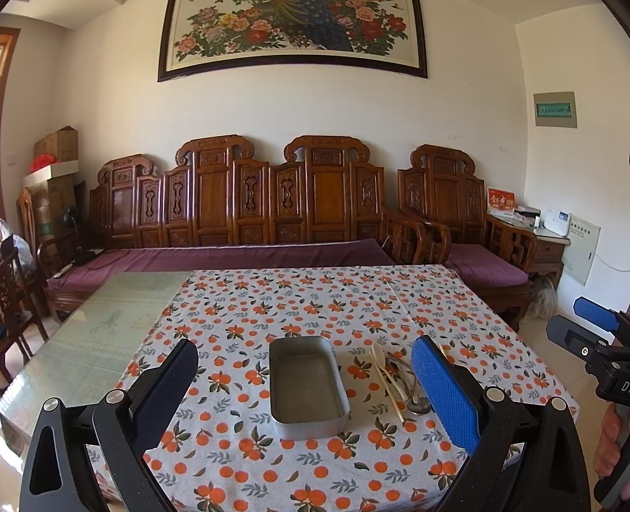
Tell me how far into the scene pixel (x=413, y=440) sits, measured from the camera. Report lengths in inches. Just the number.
13.2
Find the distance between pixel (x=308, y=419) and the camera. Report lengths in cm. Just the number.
38.6
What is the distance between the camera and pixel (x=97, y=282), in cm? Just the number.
101.3
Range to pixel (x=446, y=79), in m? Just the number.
1.400
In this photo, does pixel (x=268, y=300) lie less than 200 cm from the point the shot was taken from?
yes
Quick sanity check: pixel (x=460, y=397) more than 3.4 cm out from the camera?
yes
